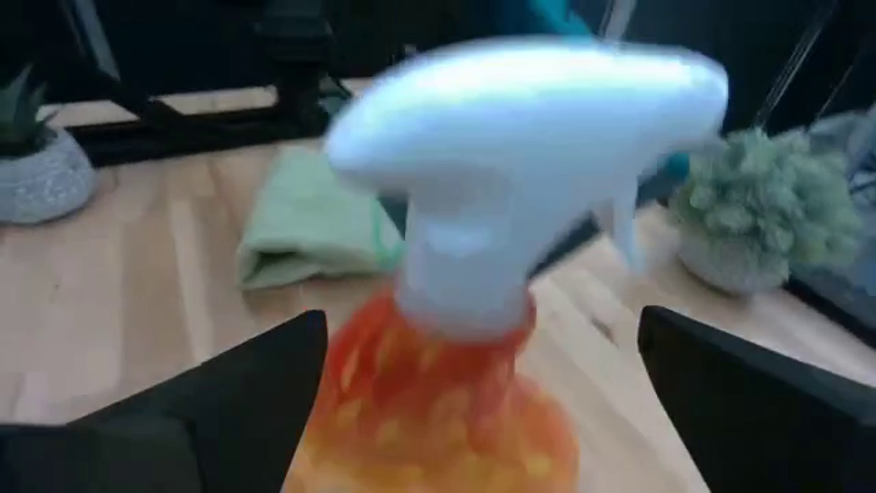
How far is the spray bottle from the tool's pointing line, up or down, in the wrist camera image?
4.4 centimetres up
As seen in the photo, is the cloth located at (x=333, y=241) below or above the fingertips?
Above
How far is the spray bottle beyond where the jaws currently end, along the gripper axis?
About 2.5 centimetres
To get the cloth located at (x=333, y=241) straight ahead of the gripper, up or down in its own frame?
Down
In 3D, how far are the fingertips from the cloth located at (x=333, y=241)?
About 30.6 centimetres
